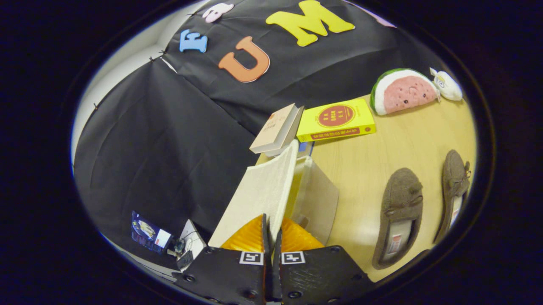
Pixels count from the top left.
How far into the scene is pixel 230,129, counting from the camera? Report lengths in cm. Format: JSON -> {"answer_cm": 104.0}
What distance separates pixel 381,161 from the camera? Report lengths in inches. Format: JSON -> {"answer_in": 10.7}
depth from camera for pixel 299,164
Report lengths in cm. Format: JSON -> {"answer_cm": 24.1}
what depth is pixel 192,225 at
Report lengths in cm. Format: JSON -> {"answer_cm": 71.7}
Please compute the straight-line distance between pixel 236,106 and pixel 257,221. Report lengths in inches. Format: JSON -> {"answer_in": 39.5}
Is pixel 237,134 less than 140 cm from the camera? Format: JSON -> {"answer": true}
